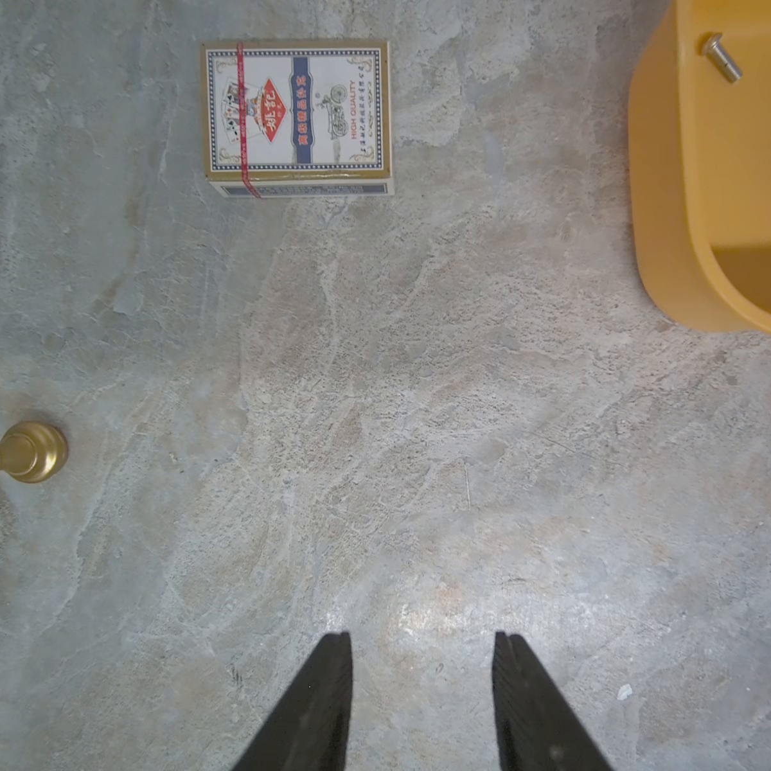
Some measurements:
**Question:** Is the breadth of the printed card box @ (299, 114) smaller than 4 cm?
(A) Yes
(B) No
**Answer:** (B) No

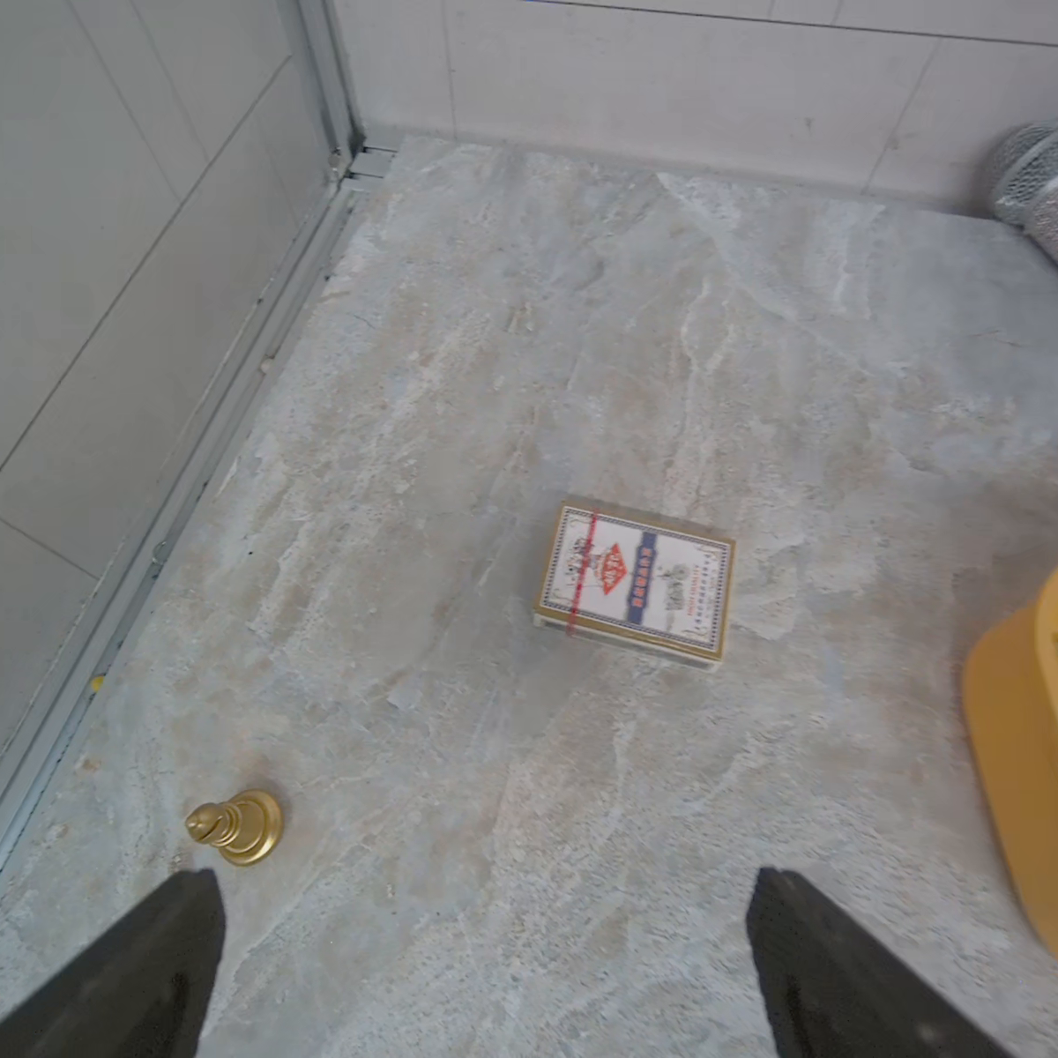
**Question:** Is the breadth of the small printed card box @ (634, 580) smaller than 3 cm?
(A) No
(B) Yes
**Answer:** (A) No

